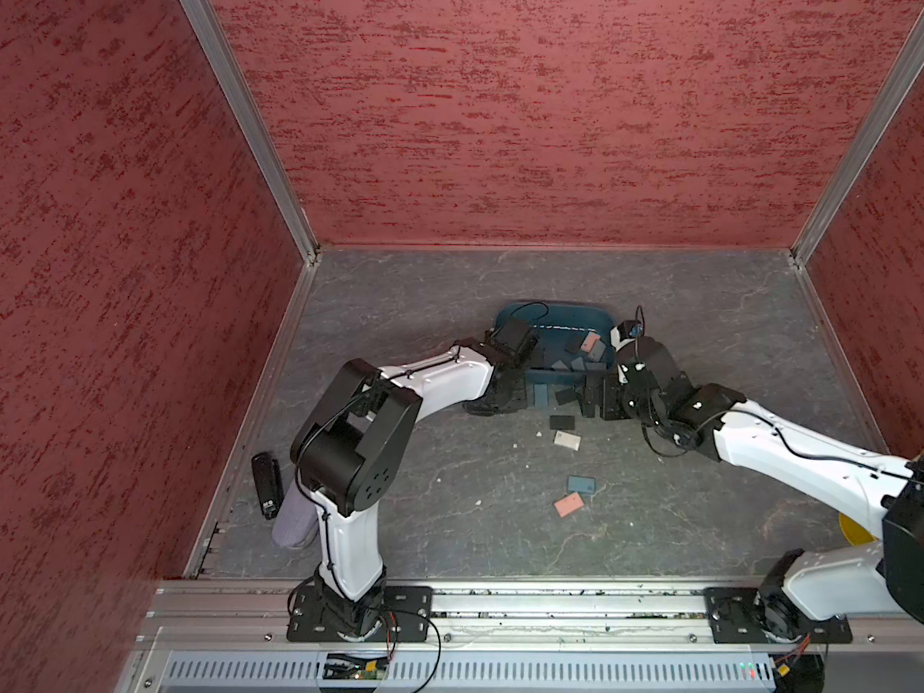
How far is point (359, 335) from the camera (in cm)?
107.7
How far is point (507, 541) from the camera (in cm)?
82.4
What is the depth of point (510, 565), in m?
0.805
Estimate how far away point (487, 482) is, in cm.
88.4
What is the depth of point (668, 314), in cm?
111.6
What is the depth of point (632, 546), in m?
0.823
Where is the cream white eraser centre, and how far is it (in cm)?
(565, 438), 93.0 cm
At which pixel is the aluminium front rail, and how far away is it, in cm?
(469, 618), 76.6 cm
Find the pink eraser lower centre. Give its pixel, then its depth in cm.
(572, 503), 85.4 cm
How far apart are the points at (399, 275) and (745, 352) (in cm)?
77.1
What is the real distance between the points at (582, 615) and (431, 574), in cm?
23.7
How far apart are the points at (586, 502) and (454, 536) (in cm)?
22.2
